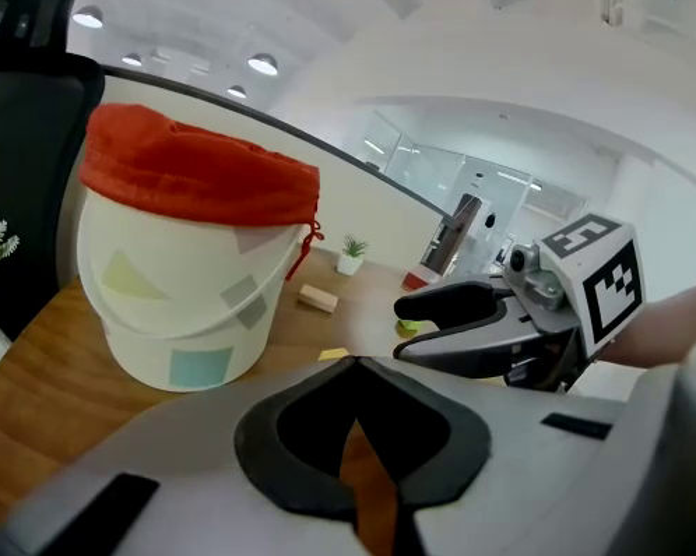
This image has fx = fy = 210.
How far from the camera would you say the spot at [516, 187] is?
103.6 in
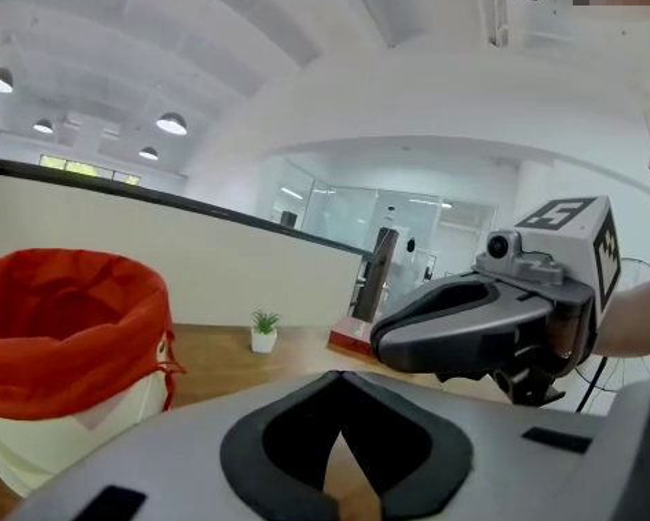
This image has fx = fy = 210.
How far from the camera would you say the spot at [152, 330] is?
4.2 in
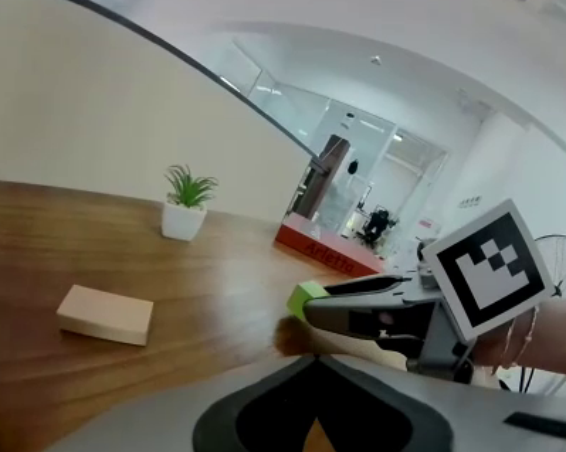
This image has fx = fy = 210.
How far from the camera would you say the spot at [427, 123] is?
104.0 in
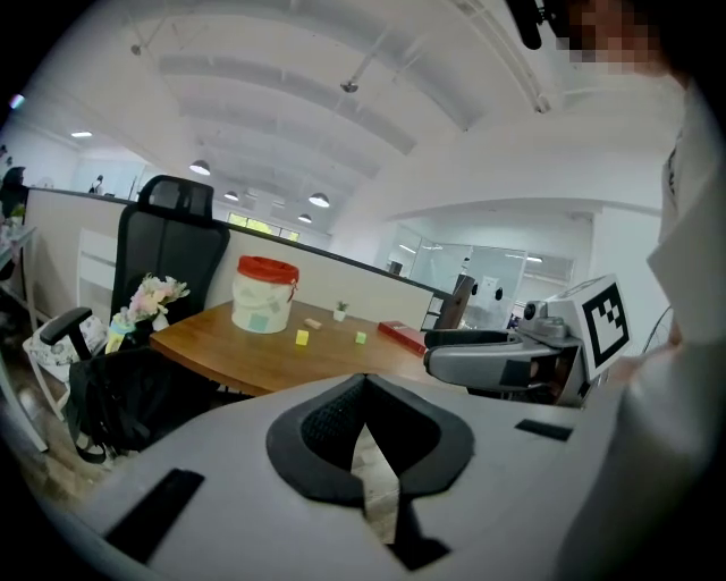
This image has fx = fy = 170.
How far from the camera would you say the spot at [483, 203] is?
65.8 in
